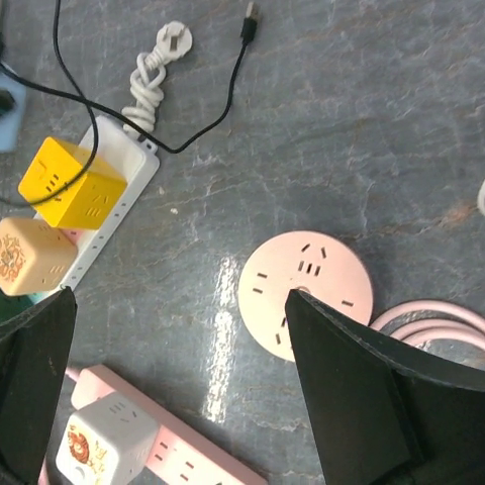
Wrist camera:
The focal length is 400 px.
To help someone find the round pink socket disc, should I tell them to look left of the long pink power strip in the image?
No

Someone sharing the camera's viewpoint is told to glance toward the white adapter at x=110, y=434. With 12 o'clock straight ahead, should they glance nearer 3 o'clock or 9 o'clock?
9 o'clock

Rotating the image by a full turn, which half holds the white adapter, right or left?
Left

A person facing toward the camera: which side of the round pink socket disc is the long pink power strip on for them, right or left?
Right

